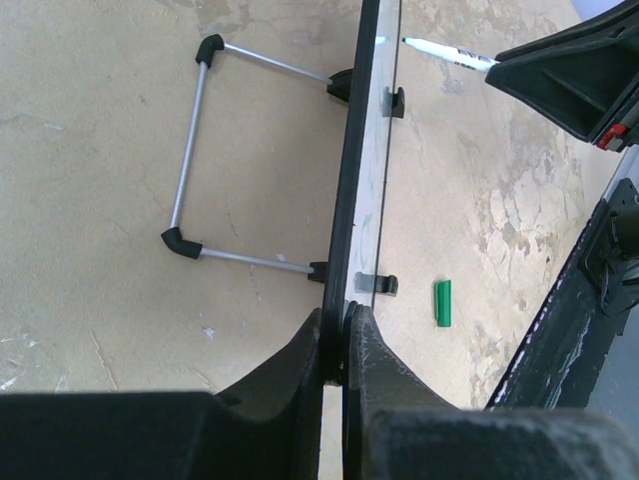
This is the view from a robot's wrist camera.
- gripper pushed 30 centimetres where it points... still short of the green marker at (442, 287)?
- no
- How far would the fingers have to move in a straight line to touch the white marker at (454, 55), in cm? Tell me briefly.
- Estimated at 22.5 centimetres.
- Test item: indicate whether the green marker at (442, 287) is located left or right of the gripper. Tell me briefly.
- It's right for the green marker at (442, 287).
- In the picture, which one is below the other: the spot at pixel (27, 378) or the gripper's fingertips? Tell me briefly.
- In the picture, the spot at pixel (27, 378) is below the gripper's fingertips.
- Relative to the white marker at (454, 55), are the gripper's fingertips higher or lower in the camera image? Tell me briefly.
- The gripper's fingertips are lower in the camera image.
